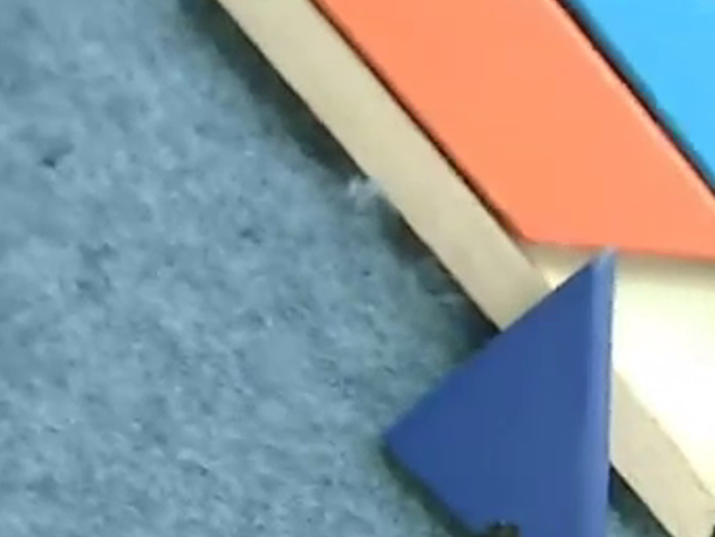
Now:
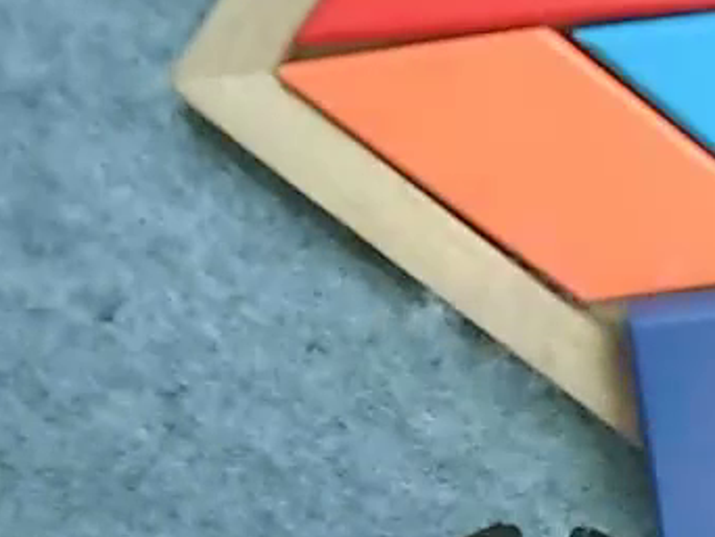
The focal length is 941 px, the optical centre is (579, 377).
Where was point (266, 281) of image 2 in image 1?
[217, 160]
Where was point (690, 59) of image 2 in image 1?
[656, 24]
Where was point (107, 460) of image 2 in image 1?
[8, 309]
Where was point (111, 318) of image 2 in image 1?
[53, 164]
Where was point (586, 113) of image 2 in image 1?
[555, 53]
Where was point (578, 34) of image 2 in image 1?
out of view
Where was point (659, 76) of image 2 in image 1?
[626, 32]
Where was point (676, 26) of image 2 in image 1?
out of view
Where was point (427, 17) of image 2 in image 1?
out of view
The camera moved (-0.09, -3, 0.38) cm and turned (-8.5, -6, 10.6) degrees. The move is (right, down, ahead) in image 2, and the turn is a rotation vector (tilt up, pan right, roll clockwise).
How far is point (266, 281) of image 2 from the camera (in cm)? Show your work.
Match in image 1: (217, 160)
Lens distortion: small
With the camera's turn undone = (217, 160) rotated by (8.5, 6, -10.6) degrees = (267, 82)
Shift in y = 82 - 281 = -199 px
Pixels from centre = 82 - 377 = -295 px
Depth = (focal length * move down - pixels from centre * move ahead) / shift = (941 * (-3) - (-295) * 0.38) / (-199) = (-2823 - (-112.1)) / (-199) = -2710.9 / (-199) = 13.6 cm
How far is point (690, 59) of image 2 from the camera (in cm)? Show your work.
Match in image 1: (656, 24)
Lens distortion: small
With the camera's turn undone = (656, 24) rotated by (8.5, 6, -10.6) degrees = (679, -169)
Shift in y = -169 - 59 = -228 px
Pixels from centre = -169 - 377 = -546 px
Depth = (focal length * move down - pixels from centre * move ahead) / shift = (941 * (-3) - (-546) * 0.38) / (-228) = (-2823 - (-207.48)) / (-228) = -2615.52 / (-228) = 11.5 cm
